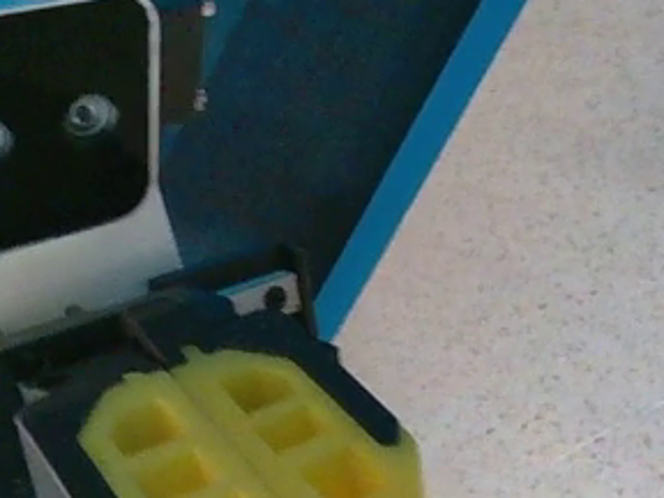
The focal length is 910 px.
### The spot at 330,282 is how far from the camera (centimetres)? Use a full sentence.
The spot at 330,282 has a depth from the camera of 78.3 cm.

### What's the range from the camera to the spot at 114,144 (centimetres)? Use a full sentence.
The range from the camera to the spot at 114,144 is 15.9 cm.

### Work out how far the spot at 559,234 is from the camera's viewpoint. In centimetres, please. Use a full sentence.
The spot at 559,234 sits 56.4 cm from the camera.

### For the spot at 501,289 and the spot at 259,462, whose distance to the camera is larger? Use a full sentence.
Checking the spot at 501,289 against the spot at 259,462, the farther from the camera turns out to be the spot at 501,289.

